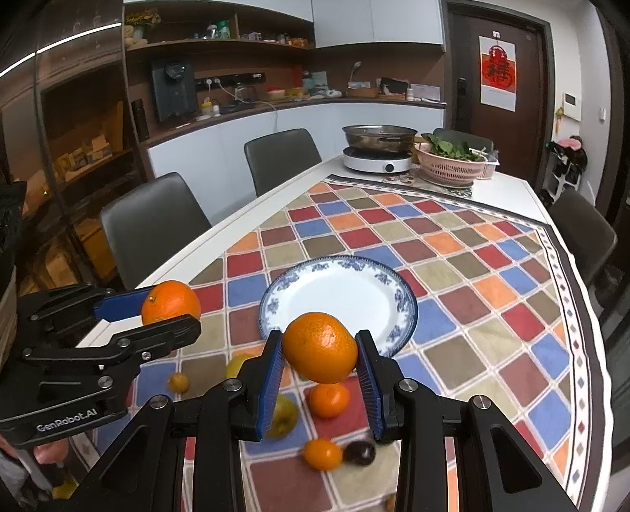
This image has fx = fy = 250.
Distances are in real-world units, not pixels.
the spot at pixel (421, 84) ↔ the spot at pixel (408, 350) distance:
2137 mm
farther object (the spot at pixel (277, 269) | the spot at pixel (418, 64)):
The spot at pixel (418, 64)
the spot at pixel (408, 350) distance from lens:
281 mm
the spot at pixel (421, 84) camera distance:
1588 mm
